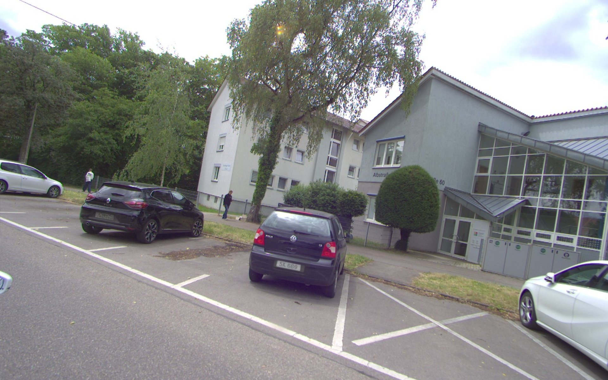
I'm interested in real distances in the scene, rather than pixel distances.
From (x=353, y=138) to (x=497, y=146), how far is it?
14487 millimetres

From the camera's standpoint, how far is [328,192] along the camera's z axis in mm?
15444

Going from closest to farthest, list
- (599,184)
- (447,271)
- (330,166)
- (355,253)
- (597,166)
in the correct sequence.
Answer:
(447,271)
(355,253)
(597,166)
(599,184)
(330,166)

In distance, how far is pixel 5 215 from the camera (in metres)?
8.73

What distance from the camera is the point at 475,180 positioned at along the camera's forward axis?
1875 cm

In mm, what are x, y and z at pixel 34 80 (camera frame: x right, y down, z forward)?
(-17018, -7106, 19600)

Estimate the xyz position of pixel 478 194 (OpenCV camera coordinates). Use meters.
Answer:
(10.17, -0.23, 18.36)

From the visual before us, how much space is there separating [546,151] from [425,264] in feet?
32.1

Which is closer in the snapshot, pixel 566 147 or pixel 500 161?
pixel 566 147

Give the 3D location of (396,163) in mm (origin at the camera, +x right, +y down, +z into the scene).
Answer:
(6551, -2449, 22547)

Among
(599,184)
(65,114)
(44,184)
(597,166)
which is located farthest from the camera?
(65,114)

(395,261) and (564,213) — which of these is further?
(564,213)

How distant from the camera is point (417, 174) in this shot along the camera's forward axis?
45.8 ft

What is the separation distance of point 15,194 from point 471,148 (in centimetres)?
2431

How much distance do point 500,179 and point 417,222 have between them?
10344mm

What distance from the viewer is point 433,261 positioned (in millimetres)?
12414

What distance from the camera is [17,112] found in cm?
2009

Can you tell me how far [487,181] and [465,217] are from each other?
13.4 feet

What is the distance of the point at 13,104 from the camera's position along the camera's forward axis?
62.6 feet

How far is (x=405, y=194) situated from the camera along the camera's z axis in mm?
13627

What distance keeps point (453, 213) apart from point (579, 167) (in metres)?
6.02

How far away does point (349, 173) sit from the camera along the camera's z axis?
3096 centimetres
